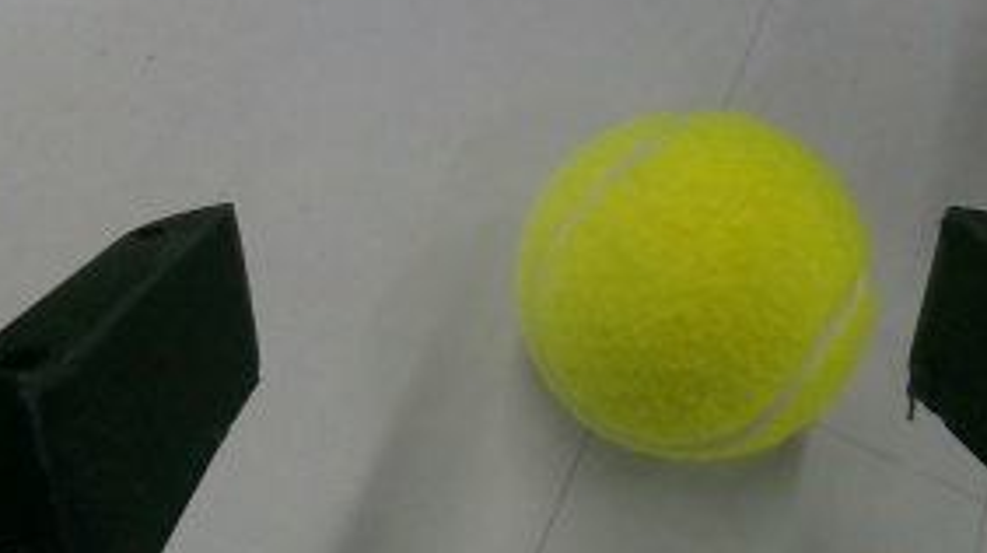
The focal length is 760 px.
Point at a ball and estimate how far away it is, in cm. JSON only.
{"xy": [694, 285], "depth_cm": 11.8}
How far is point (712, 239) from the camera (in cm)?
11.9
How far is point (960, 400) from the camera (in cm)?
8.2
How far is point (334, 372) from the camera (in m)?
0.167
